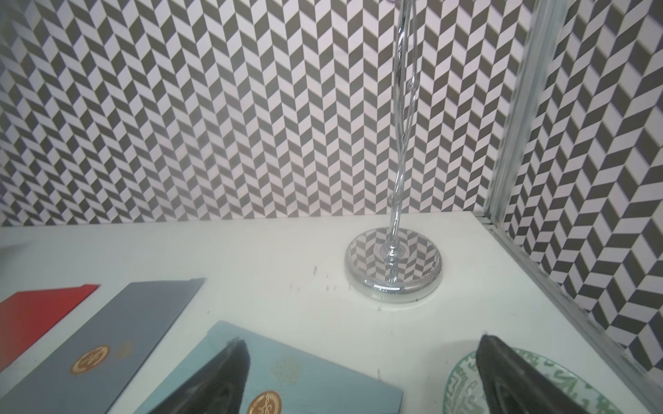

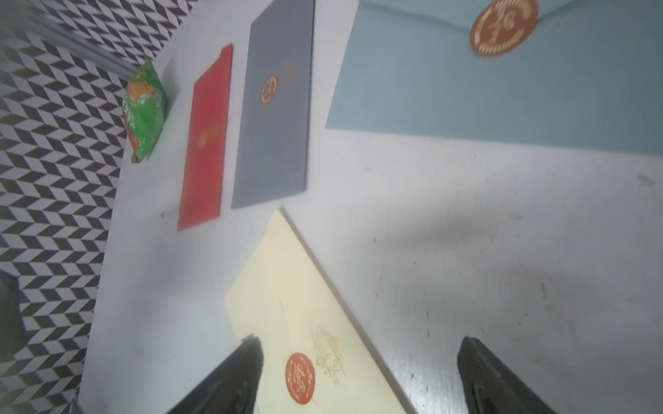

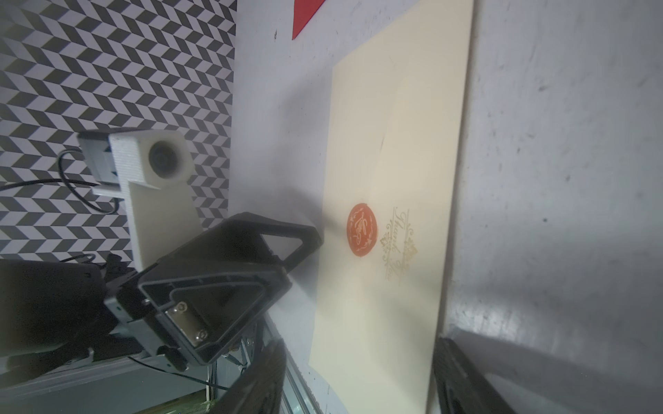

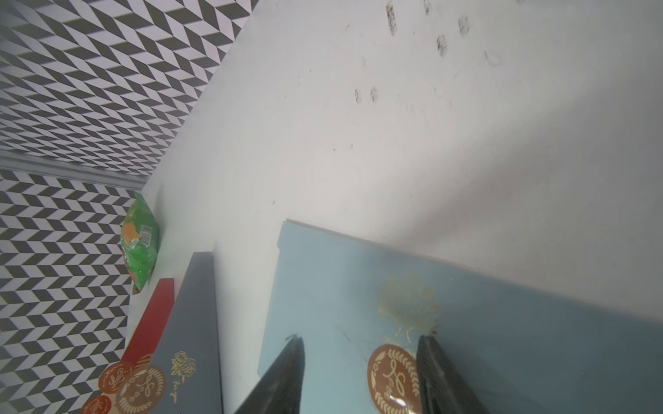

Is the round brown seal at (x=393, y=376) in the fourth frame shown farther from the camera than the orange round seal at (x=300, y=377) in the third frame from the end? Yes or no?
no
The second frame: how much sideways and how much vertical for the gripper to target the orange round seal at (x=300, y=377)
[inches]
left: 1.3 and down: 3.0
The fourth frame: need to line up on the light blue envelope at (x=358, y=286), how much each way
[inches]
right: 0.2 and up: 0.2
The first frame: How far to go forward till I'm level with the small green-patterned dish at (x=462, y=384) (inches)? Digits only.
2.3
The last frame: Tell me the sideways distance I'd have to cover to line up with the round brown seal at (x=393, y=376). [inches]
right: 0.7
